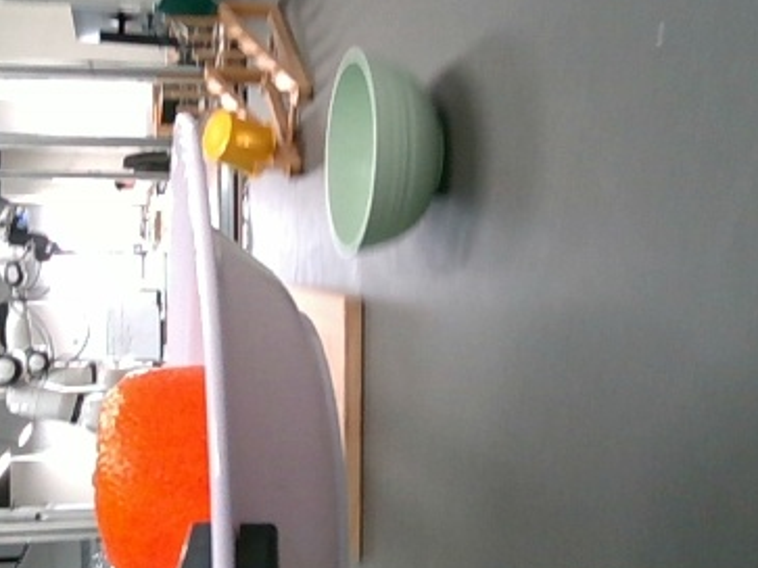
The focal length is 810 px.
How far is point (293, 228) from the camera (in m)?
1.035
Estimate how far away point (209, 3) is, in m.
1.139
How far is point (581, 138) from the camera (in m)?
0.357
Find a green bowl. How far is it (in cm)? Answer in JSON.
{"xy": [383, 132], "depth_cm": 47.7}
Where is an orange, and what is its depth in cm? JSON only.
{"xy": [151, 472], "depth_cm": 20.0}
